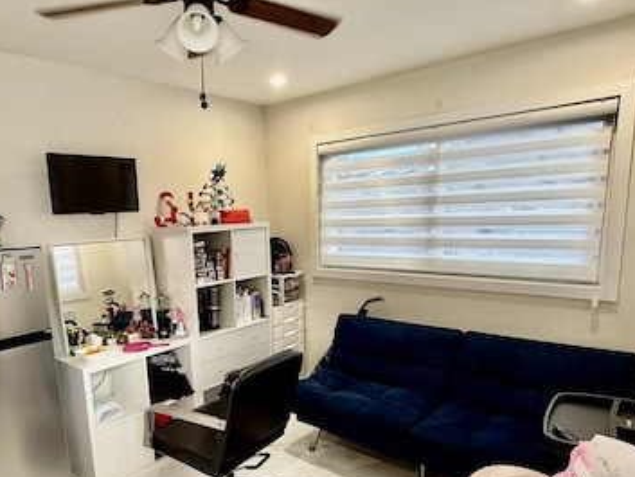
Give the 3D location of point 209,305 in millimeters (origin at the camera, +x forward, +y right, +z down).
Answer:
(3338, -824, 517)

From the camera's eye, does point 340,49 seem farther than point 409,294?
No

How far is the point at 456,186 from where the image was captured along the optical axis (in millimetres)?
3212

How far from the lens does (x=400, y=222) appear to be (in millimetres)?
3443

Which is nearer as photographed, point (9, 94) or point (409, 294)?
point (9, 94)

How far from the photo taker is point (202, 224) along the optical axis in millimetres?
3267

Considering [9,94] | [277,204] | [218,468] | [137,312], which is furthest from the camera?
[277,204]

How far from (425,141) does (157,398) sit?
8.20 ft

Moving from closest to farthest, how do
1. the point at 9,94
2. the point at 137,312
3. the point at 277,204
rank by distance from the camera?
the point at 9,94
the point at 137,312
the point at 277,204

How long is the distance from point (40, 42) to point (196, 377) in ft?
7.09

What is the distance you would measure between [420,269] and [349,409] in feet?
3.86

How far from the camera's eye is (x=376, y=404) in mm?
2723

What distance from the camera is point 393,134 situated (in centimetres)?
341

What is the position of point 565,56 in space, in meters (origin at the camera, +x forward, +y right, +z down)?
(2.82, 1.32, -0.95)

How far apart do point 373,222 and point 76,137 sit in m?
2.11

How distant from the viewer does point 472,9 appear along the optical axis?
2.41 metres

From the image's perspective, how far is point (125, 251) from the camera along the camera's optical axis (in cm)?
303

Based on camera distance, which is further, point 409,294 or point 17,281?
point 409,294

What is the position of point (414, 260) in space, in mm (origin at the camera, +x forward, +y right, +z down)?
(3397, 675, 185)

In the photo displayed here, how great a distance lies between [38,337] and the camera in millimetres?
2073

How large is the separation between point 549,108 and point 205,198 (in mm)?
2285

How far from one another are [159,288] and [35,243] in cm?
87

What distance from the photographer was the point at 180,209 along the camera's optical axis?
3.39 meters
